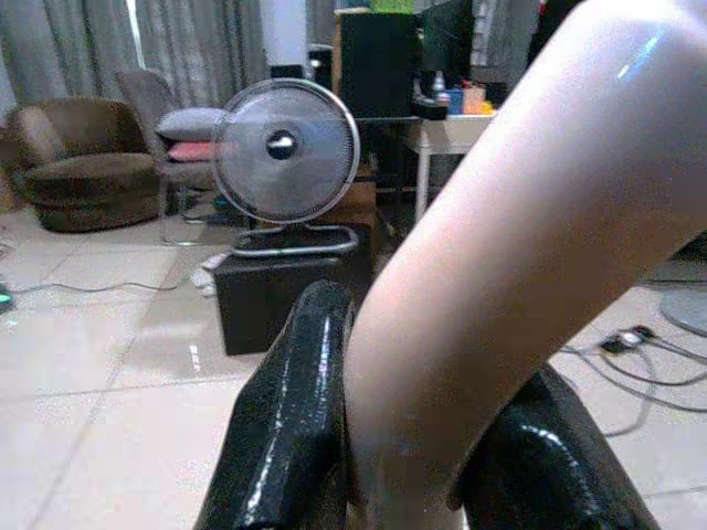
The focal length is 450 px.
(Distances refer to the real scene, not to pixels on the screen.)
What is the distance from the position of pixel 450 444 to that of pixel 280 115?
1252 mm

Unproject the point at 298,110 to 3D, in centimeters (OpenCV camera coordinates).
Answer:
(-14.5, -41.1, 122.3)

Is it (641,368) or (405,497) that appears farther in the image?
(641,368)

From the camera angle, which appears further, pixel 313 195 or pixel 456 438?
pixel 313 195

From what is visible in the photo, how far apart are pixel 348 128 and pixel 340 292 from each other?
3.900 feet

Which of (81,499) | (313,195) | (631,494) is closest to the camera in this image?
(631,494)

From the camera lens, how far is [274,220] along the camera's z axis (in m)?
1.24

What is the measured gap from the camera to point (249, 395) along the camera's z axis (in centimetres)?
6.1

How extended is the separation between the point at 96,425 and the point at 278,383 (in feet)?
4.00

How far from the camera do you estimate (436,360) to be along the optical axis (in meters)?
0.06

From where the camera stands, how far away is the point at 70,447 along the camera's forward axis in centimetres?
100.8

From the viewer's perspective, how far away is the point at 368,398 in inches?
2.42

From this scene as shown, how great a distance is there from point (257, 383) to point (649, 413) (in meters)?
1.26

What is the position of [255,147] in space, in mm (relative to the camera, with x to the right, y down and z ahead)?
(-261, -309, 1216)

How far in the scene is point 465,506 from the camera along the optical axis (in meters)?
0.07

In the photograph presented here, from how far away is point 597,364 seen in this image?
120.5 centimetres

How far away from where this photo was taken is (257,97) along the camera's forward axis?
122.9 centimetres
